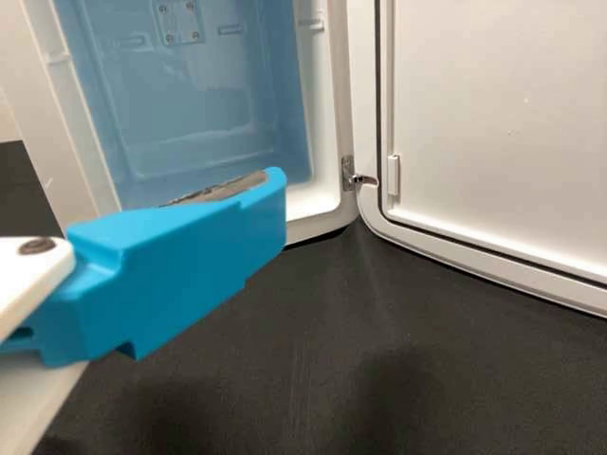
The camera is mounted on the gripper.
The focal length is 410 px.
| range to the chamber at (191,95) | 50cm |
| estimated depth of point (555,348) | 25cm |
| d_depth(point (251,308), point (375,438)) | 11cm |
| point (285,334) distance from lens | 30cm |
